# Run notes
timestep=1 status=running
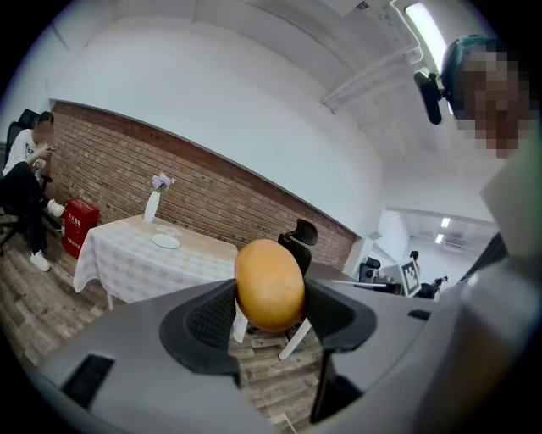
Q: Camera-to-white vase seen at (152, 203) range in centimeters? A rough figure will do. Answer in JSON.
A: {"answer_cm": 67}
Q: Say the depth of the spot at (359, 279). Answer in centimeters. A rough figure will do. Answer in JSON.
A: {"answer_cm": 194}
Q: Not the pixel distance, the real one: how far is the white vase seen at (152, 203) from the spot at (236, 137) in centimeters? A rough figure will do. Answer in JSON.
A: {"answer_cm": 85}
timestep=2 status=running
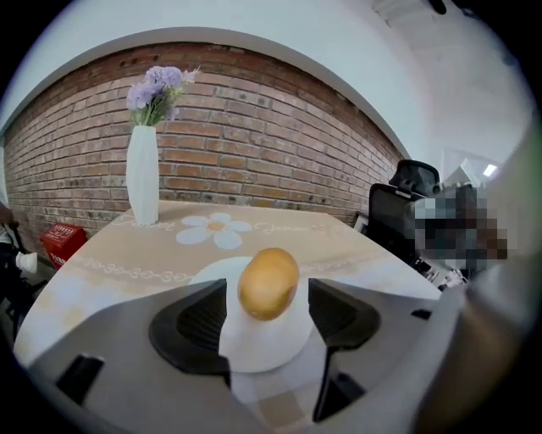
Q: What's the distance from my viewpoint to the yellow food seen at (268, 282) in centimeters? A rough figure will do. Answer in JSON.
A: {"answer_cm": 8}
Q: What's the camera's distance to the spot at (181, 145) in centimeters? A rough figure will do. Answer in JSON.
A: {"answer_cm": 43}
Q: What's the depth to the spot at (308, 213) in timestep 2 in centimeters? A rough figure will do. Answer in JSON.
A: {"answer_cm": 58}
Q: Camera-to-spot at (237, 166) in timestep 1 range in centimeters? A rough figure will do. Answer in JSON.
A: {"answer_cm": 117}
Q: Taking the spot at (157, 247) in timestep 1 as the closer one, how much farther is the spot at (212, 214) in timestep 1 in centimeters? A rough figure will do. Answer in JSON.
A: {"answer_cm": 64}
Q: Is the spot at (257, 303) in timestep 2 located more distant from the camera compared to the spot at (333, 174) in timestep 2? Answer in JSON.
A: {"answer": false}
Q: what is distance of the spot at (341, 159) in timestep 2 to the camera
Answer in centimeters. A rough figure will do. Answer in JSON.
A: {"answer_cm": 72}
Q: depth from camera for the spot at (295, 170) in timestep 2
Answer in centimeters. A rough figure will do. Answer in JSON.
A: {"answer_cm": 65}
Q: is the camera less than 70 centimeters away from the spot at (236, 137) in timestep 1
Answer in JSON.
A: {"answer": false}
